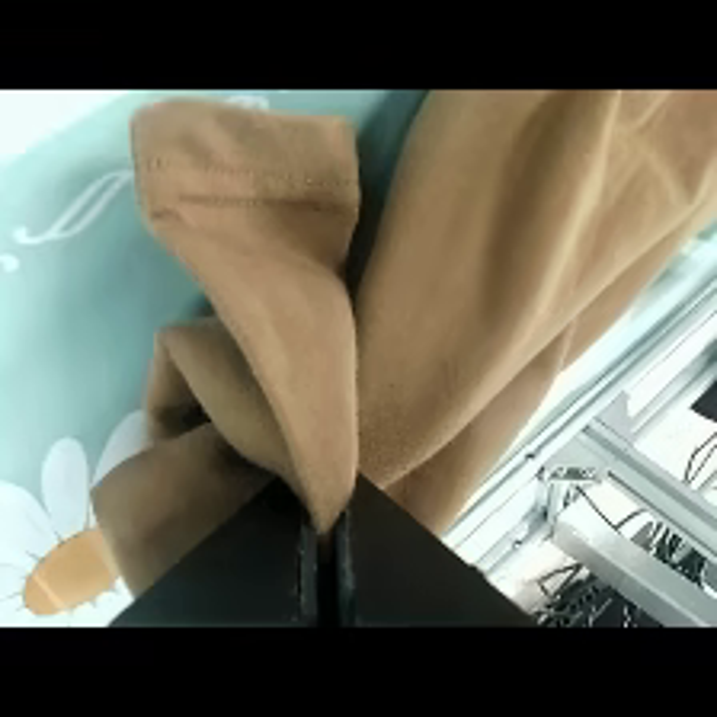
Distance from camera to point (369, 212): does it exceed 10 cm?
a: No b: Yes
b
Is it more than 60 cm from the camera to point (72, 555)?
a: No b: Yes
a
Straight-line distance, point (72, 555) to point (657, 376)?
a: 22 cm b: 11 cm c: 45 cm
c
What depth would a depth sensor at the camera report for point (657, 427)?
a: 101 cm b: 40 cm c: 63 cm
c
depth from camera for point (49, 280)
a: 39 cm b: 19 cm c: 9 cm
b
